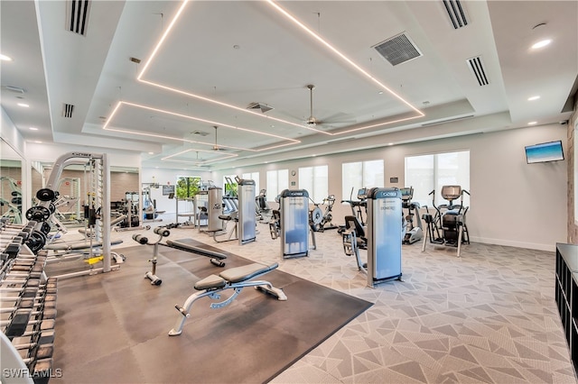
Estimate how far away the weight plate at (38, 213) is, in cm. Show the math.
Endpoints: (25, 213), (51, 213)
Actual size ≈ 39.3 cm
Size in the image = 51 − 25 = 26 px
Focal length ≈ 250 px
Distance from the camera = focal length × actual size ÷ size in the image = 250 × 39.3 ÷ 26 = 377.9 cm
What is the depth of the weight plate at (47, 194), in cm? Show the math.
Endpoints: (36, 195), (56, 195)
Actual size ≈ 31.7 cm
Size in the image = 56 − 36 = 20 px
Distance from the camera = focal length × actual size ÷ size in the image = 250 × 31.7 ÷ 20 = 396.2 cm
